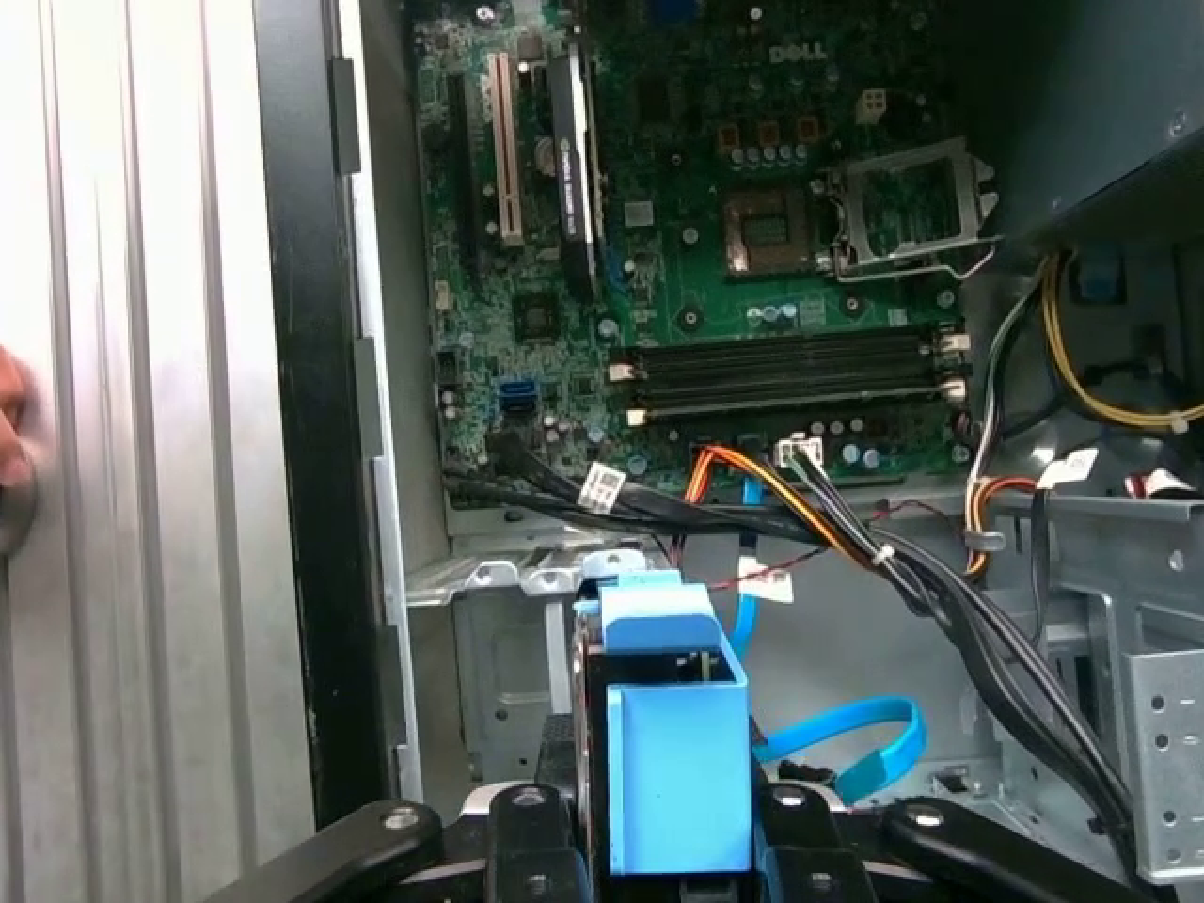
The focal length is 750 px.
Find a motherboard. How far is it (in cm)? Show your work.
Pixel: (708, 211)
Opposite edges: (429, 244), (990, 244)
Size in the image = 990 − 429 = 561 px
Real size ≈ 25.2 cm
Depth = focal length × real size / size in the image = 750 × 25.2 / 561 = 33.7 cm
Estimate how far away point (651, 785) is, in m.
0.111
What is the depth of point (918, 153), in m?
0.329
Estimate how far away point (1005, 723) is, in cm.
24.1
